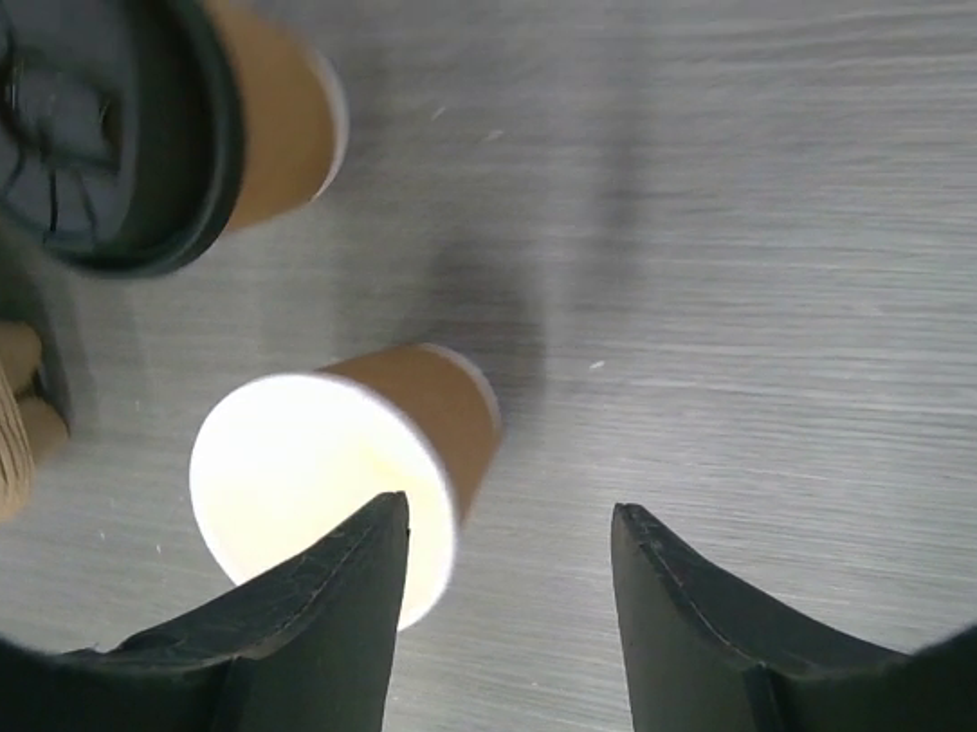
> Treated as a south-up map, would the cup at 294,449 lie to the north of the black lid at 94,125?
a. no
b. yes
b
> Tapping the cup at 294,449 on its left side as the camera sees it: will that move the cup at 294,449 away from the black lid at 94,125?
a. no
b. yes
b
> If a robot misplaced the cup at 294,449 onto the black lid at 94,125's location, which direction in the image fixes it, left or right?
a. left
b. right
b
